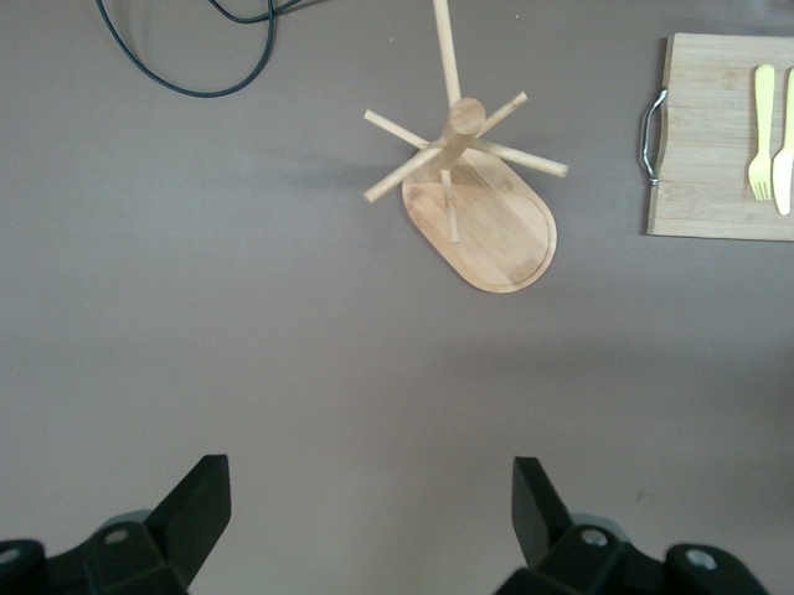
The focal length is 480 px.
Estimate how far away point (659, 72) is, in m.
0.587
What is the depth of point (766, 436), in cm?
65.0
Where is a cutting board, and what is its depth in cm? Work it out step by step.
Location: (701, 198)
Opposite edges: (720, 236), (729, 36)
Span in the image = √((729 - 720)² + (236 - 36)²) = 200 px
True span ≈ 23.7 cm
Distance = focal length × true span / span in the image = 480 × 23.7 / 200 = 56.9 cm
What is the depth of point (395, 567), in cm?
67.9
